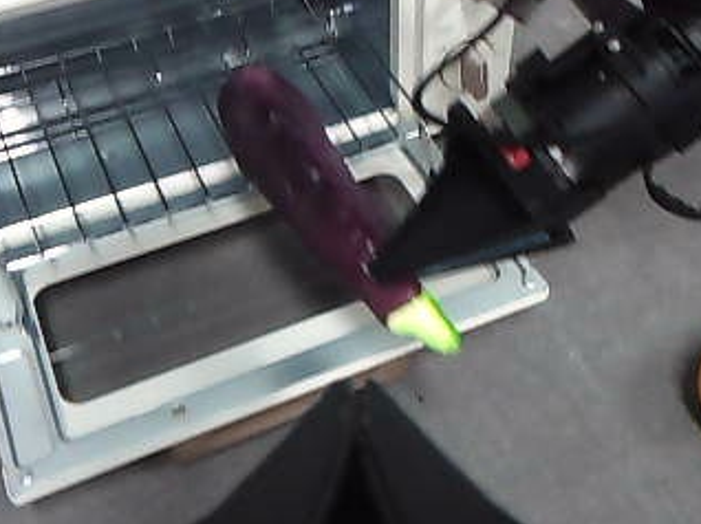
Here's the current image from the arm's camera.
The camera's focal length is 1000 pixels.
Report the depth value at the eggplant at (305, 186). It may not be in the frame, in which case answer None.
About 50.5 centimeters.
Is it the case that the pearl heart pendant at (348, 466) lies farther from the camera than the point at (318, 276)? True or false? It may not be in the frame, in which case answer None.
None
